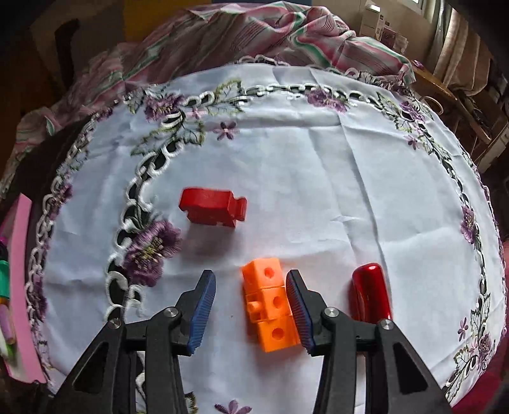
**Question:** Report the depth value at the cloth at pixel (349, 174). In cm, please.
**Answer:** Maybe 17.2cm.

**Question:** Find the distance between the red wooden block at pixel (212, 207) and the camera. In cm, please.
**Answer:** The camera is 12.9cm from the red wooden block at pixel (212, 207).

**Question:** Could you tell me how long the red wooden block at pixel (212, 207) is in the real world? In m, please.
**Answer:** I'd say 0.047m.

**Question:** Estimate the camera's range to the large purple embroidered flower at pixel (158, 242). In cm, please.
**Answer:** About 15.1cm from the camera.

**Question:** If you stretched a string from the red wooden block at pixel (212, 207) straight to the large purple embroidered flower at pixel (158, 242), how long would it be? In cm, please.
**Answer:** That's roughly 6.2cm.

